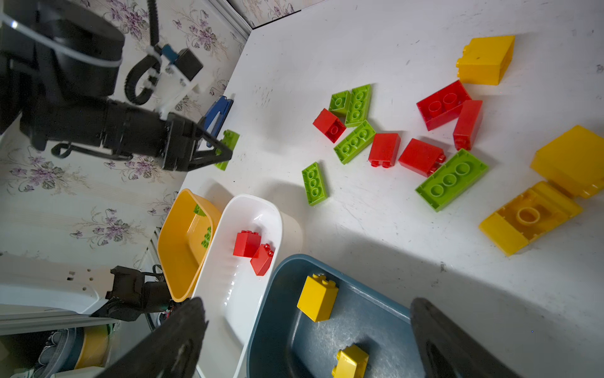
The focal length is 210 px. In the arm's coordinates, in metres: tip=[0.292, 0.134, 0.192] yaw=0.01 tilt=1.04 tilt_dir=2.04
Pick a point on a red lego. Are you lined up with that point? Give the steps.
Red lego: pixel (422, 156)
Where the gripper would land, going straight down: (388, 298)
Gap right in the image ≈ 0.048 m
Gap up in the image ≈ 0.140 m
Image right, in the arm's axes = (cos(yaw), sin(yaw)) = (cos(0.01), sin(0.01)) = (1.000, 0.010)
Image up, in the arm's axes = (-sin(yaw), cos(yaw)) = (-0.010, 1.000)
Move = gap right × image right + gap up × image up = 0.048 × (1.000, 0.010) + 0.140 × (-0.010, 1.000) = (0.047, 0.140) m
New position = tip + move = (0.292, 0.134) + (0.047, 0.140) = (0.339, 0.274) m
Distance to move = √(0.047² + 0.140²) = 0.148 m
Lined up (within 0.02 m)? 0.148 ≥ 0.02, so no
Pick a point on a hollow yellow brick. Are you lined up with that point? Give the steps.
Hollow yellow brick: pixel (319, 292)
Where the gripper would land, going straight down: (388, 298)
Gap right in the image ≈ -0.090 m
Gap up in the image ≈ 0.003 m
Image right, in the arm's axes = (cos(yaw), sin(yaw)) = (cos(0.01), sin(0.01)) = (1.000, 0.010)
Image up, in the arm's axes = (-sin(yaw), cos(yaw)) = (-0.010, 1.000)
Move = gap right × image right + gap up × image up = -0.090 × (1.000, 0.010) + 0.003 × (-0.010, 1.000) = (-0.090, 0.002) m
New position = tip + move = (0.292, 0.134) + (-0.090, 0.002) = (0.202, 0.136) m
Distance to move = √((-0.090)² + 0.002²) = 0.090 m
Lined up (within 0.02 m)? 0.090 ≥ 0.02, so no
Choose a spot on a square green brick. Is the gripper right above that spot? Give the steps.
Square green brick: pixel (460, 172)
Where the gripper would land, going straight down: (388, 298)
Gap right in the image ≈ 0.079 m
Gap up in the image ≈ 0.112 m
Image right, in the arm's axes = (cos(yaw), sin(yaw)) = (cos(0.01), sin(0.01)) = (1.000, 0.010)
Image up, in the arm's axes = (-sin(yaw), cos(yaw)) = (-0.010, 1.000)
Move = gap right × image right + gap up × image up = 0.079 × (1.000, 0.010) + 0.112 × (-0.010, 1.000) = (0.078, 0.113) m
New position = tip + move = (0.292, 0.134) + (0.078, 0.113) = (0.370, 0.247) m
Distance to move = √(0.078² + 0.113²) = 0.137 m
Lined up (within 0.02 m)? 0.137 ≥ 0.02, so no
